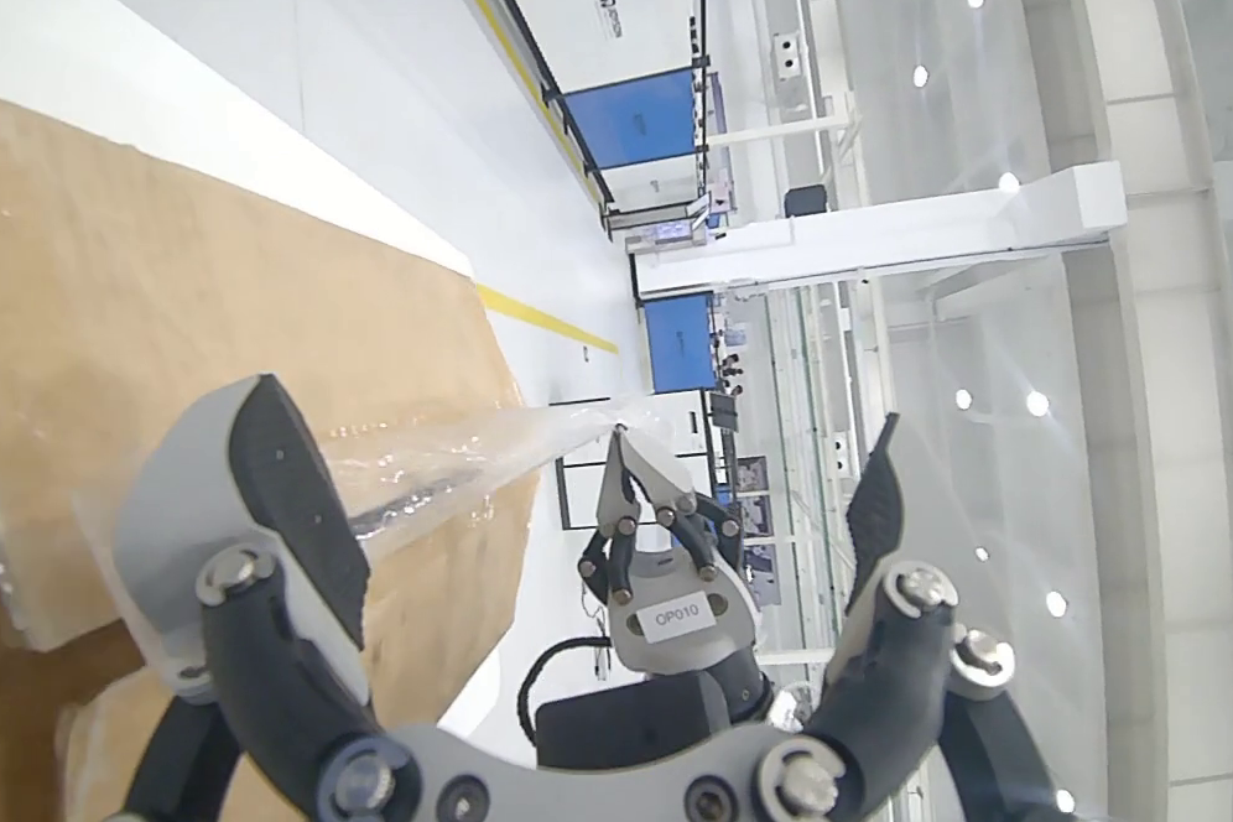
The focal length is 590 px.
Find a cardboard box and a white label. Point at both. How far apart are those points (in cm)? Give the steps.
Cardboard box: at (11, 295), depth ≈ 11.8 cm
White label: at (688, 613), depth ≈ 28.6 cm
Offset across the image ≈ 21.4 cm
Depth offset = 28.6 − 11.8 = 16.8 cm
Total distance = √(offset across the image² + depth offset²) = √(21.4² + 16.8²) = 27.2 cm
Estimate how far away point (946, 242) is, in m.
5.504
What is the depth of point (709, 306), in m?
6.852
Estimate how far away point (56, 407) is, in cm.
12.7
